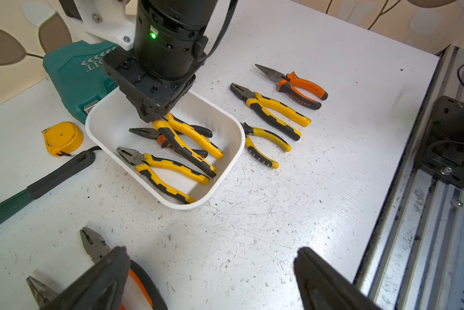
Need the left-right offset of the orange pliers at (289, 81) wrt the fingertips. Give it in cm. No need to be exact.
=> Right 17 cm
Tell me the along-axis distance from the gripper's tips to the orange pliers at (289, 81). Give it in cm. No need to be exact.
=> Roughly 35 cm
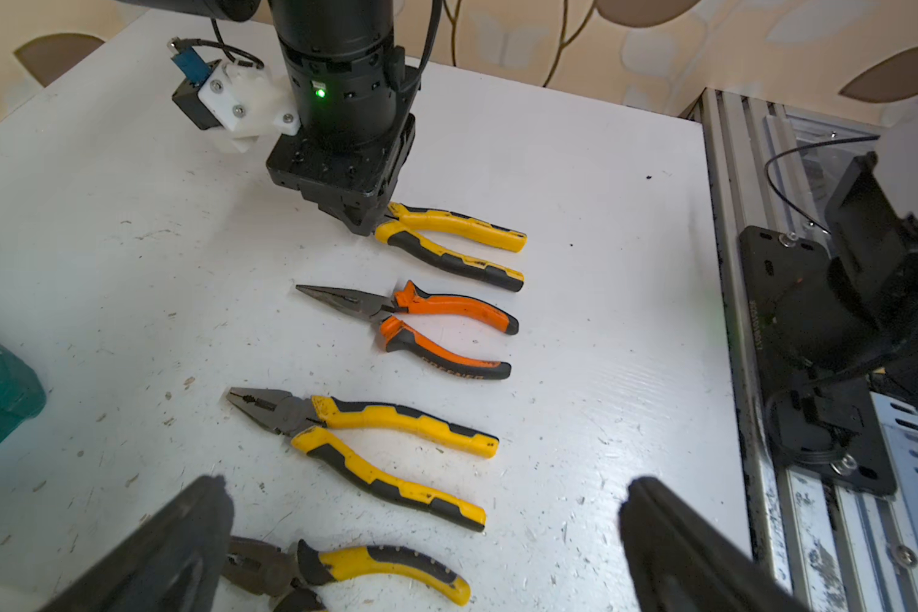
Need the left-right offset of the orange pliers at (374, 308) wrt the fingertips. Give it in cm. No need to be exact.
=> Left 4 cm
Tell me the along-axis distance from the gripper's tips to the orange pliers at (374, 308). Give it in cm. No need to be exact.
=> Roughly 19 cm
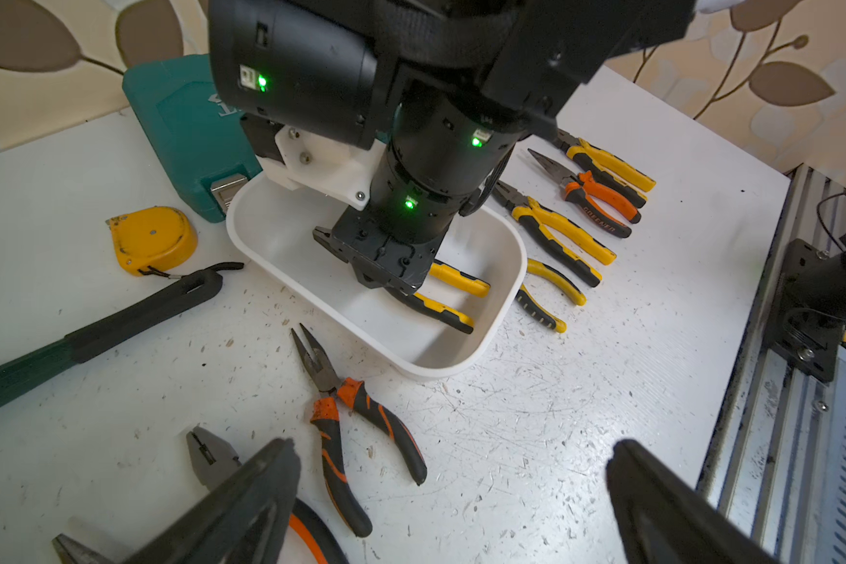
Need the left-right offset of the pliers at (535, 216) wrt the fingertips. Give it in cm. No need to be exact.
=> Right 10 cm
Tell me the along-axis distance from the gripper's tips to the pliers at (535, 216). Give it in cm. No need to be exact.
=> Roughly 31 cm
